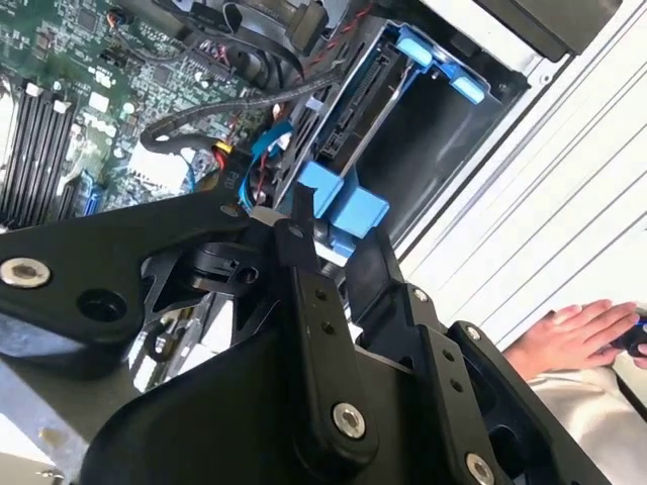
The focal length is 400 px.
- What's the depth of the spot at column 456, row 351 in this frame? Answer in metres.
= 0.097
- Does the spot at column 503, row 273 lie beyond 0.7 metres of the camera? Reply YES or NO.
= NO
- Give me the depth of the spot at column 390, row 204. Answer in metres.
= 0.255
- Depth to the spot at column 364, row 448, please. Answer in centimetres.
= 6.2
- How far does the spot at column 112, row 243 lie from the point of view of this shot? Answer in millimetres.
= 81
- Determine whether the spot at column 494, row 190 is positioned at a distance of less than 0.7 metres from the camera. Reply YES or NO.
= YES
